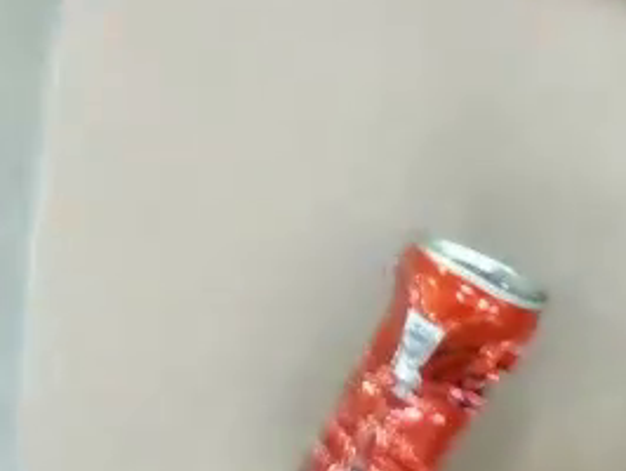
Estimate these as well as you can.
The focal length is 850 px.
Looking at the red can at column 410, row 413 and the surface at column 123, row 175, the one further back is the surface at column 123, row 175.
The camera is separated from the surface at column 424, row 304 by 265 mm.
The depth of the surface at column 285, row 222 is 327 mm.
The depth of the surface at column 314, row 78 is 322 mm.
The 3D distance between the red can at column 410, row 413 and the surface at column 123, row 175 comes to 156 mm.
